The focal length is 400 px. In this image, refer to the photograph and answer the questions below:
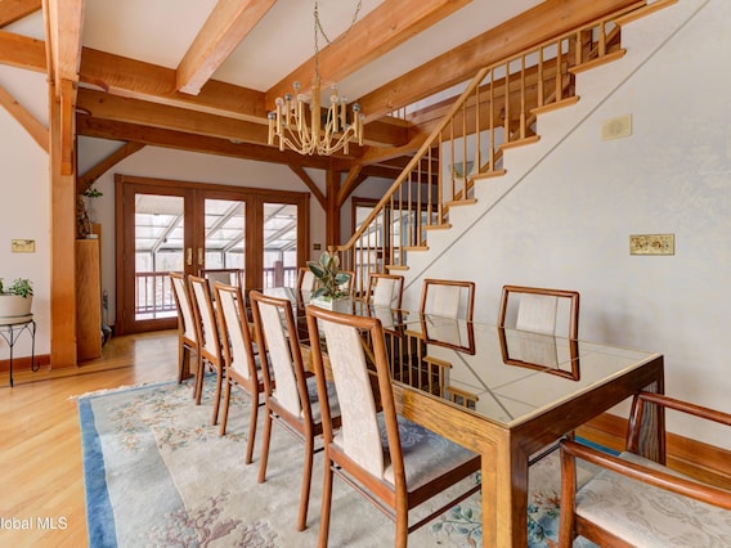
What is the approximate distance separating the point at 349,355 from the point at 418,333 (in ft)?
3.24

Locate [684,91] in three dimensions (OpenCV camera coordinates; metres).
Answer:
(1.70, -0.97, 2.20)

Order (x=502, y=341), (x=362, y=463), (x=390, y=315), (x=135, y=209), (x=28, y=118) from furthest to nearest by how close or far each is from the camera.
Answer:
(x=135, y=209) → (x=28, y=118) → (x=390, y=315) → (x=502, y=341) → (x=362, y=463)

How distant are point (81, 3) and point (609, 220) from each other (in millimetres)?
3148

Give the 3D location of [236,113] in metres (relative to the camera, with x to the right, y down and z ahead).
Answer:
(-1.28, -1.58, 3.90)

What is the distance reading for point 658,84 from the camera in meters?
2.30

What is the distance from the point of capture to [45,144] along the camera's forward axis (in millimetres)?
3538

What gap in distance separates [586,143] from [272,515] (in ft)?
8.95

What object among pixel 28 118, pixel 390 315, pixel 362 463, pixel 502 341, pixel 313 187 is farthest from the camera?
pixel 313 187

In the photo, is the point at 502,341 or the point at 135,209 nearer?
the point at 502,341

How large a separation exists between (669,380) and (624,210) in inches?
38.8

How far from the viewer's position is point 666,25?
227 centimetres

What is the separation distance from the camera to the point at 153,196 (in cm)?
544

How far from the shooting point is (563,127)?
270 cm

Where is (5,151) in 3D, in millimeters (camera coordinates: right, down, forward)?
(-3180, -1084, 3400)

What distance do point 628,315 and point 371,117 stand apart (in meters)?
3.00

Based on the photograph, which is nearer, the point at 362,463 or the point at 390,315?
the point at 362,463

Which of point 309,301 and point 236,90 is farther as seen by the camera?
point 236,90

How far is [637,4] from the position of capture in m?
2.45

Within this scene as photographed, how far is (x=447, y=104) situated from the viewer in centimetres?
486

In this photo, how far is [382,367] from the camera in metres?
1.14

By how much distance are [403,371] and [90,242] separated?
12.7 feet

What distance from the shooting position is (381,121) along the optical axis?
5087 millimetres
